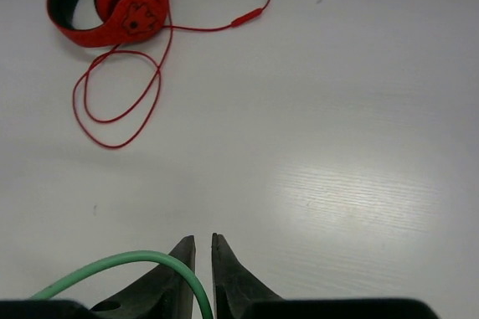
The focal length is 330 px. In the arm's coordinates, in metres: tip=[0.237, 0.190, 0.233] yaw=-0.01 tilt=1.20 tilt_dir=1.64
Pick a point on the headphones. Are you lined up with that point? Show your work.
Headphones: at (132, 19)
Where the gripper would land if it went straight down: (251, 280)
Error right in the image ~ -0.120 m
Error up in the image ~ 0.301 m
Image right, in the arm's axes = (cos(yaw), sin(yaw)) = (cos(-0.01), sin(-0.01)) = (1.000, -0.010)
Image up, in the arm's axes = (-sin(yaw), cos(yaw)) = (0.010, 1.000)
Move = error right * image right + error up * image up = -0.120 * (1.000, -0.010) + 0.301 * (0.010, 1.000) = (-0.117, 0.302) m
Goal = tip + move = (0.237, 0.190) + (-0.117, 0.302) = (0.120, 0.492) m
Length of the move = sqrt((-0.117)**2 + 0.302**2) = 0.324 m
Lined up (within 0.02 m)? 0.324 >= 0.02, so no
